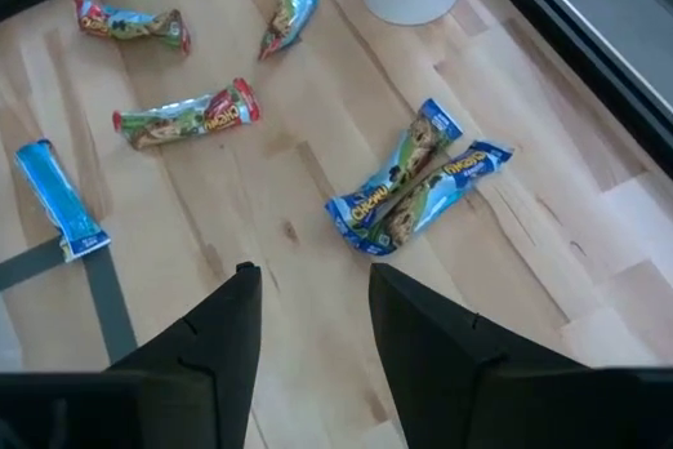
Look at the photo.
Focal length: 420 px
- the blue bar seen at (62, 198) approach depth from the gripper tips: 24.3 centimetres.
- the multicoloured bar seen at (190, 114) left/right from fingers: 9.3 centimetres to the left.
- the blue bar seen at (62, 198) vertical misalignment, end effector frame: 5.6 centimetres down.
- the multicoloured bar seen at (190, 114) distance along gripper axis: 28.2 centimetres.
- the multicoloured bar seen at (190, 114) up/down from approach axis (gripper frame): 0.9 centimetres up.
